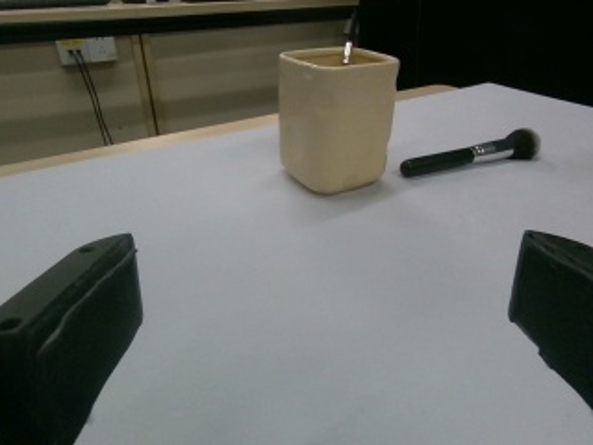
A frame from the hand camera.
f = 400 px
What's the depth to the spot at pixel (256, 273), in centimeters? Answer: 27 centimeters
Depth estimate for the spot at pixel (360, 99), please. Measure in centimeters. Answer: 31 centimeters
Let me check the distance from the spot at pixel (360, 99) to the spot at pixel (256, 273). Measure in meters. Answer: 0.16 meters
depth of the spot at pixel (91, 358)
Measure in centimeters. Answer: 7 centimeters
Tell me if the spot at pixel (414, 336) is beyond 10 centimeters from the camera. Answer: yes
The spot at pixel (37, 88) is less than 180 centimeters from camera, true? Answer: yes
